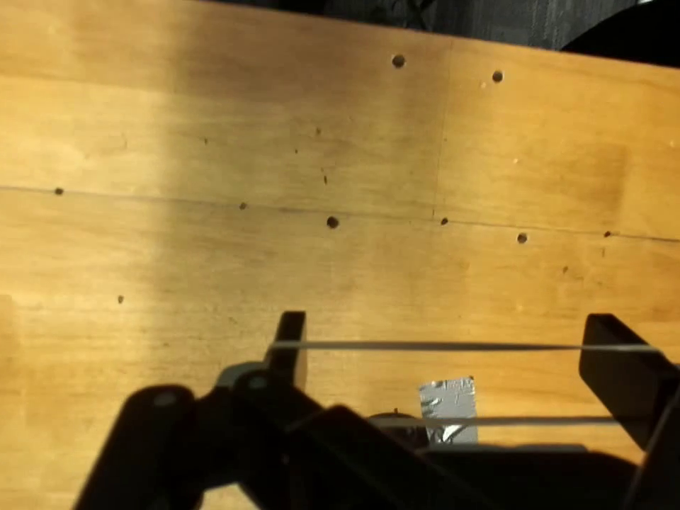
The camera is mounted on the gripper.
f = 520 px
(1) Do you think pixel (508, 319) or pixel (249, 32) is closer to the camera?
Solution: Pixel (249, 32)
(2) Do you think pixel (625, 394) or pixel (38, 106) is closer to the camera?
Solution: Pixel (625, 394)
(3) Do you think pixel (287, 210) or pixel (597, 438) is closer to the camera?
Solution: Pixel (287, 210)
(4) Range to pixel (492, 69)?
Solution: Around 40.4 centimetres
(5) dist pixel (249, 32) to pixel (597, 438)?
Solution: Around 44.9 centimetres
